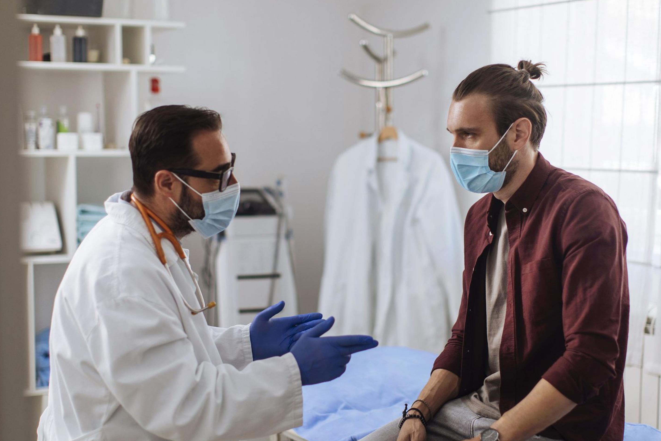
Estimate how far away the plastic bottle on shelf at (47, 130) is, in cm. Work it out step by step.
Edges: (44, 105), (44, 149)
Real size ≈ 18.0 cm
Apparent size = 149 - 105 = 44 px
Focal length ≈ 730 px
Distance = focal length · real size / apparent size = 730 · 18.0 / 44 = 298.6 cm
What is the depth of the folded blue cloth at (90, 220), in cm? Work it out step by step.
Edges: (105, 210), (76, 241)
Real size ≈ 17.6 cm
Apparent size = √((105 - 76)² + (241 - 210)²) = 42 px
Distance = focal length · real size / apparent size = 730 · 17.6 / 42 = 305.9 cm
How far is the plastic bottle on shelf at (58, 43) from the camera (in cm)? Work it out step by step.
Edges: (58, 24), (58, 61)
Real size ≈ 15.4 cm
Apparent size = 61 - 24 = 37 px
Distance = focal length · real size / apparent size = 730 · 15.4 / 37 = 303.8 cm
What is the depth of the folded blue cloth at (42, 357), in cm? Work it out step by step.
Edges: (42, 330), (42, 388)
Real size ≈ 24.0 cm
Apparent size = 388 - 330 = 58 px
Distance = focal length · real size / apparent size = 730 · 24.0 / 58 = 302.1 cm
